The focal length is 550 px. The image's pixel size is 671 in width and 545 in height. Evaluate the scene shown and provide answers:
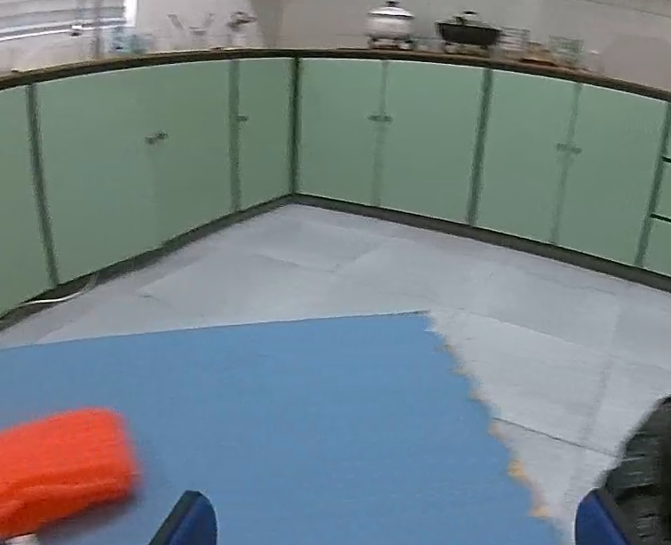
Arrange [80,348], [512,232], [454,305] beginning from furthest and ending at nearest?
[512,232] → [454,305] → [80,348]

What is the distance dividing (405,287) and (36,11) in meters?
1.83

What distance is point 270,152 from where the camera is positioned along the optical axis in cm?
247.0

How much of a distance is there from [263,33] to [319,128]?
86.9cm

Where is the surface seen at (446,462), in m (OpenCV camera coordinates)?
(0.065, 0.112, 0.304)

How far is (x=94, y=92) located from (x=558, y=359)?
1643 mm

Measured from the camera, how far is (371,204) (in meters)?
2.48

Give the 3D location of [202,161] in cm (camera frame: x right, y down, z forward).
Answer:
(-53.1, -45.3, 210.9)

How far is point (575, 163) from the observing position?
1910mm

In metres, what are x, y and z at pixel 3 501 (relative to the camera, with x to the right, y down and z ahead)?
(-0.183, 0.112, 0.234)

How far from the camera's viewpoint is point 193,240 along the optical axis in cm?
219.7

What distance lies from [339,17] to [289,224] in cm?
129.1

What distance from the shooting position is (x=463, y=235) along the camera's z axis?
2272mm

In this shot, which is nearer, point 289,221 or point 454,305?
point 454,305

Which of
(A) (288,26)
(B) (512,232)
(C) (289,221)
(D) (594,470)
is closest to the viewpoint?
(D) (594,470)

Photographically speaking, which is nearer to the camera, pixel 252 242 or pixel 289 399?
pixel 289 399

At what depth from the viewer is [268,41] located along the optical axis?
2949 millimetres

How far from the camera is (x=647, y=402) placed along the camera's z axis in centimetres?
117.1

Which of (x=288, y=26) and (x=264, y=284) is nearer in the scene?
(x=264, y=284)

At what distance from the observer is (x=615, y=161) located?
1.82 metres

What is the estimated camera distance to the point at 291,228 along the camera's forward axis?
7.641 ft

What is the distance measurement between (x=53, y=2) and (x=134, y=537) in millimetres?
2284

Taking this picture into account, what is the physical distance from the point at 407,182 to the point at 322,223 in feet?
1.35
